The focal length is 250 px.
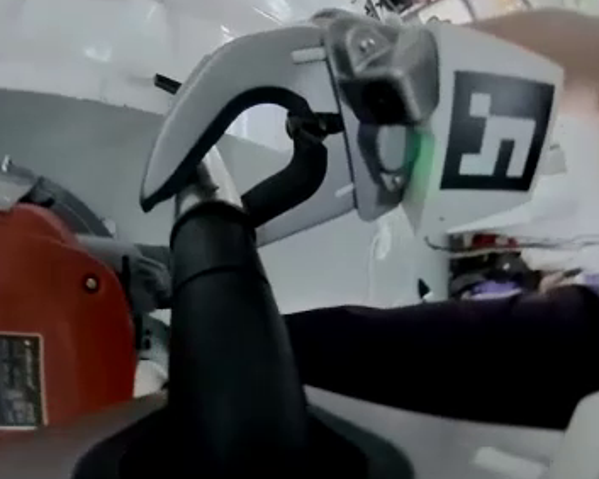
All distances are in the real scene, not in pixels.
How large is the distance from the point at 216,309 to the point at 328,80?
102 millimetres

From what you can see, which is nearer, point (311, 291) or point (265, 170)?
point (265, 170)

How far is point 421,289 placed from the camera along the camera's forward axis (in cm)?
202.3

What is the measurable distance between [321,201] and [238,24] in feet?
4.579

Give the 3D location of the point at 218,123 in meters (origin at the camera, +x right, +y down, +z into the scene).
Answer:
(-0.032, -0.050, 0.099)

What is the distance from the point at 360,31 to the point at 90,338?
0.198 metres

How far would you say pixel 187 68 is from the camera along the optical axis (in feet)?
2.592

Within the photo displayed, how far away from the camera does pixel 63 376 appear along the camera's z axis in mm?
89

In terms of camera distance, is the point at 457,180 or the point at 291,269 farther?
the point at 291,269

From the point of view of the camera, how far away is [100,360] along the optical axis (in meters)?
0.107

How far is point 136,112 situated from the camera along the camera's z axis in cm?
52.7

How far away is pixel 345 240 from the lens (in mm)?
1194

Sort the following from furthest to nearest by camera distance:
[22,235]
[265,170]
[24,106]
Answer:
1. [265,170]
2. [24,106]
3. [22,235]

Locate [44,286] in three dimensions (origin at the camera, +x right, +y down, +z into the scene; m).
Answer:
(-0.133, 0.024, 0.090)

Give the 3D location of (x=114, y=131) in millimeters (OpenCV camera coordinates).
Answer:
(-424, -271, 479)

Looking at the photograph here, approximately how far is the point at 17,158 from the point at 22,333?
526mm

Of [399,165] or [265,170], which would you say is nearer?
[399,165]

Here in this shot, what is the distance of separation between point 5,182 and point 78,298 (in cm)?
11.7

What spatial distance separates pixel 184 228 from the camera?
9.1 centimetres

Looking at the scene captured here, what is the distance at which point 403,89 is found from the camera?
0.089 m

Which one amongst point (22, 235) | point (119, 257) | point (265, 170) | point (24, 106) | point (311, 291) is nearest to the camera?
point (22, 235)

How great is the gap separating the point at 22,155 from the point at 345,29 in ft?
2.041

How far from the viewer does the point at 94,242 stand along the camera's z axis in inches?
5.89
